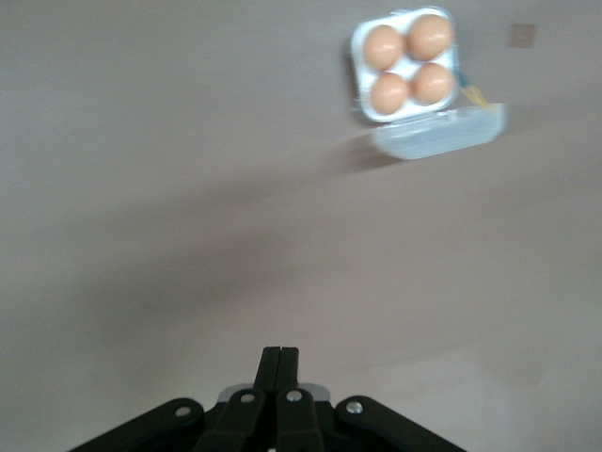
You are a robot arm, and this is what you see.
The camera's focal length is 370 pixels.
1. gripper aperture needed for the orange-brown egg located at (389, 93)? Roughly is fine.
About 4 centimetres.
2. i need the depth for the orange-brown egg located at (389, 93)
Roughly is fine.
The depth is 37 centimetres.
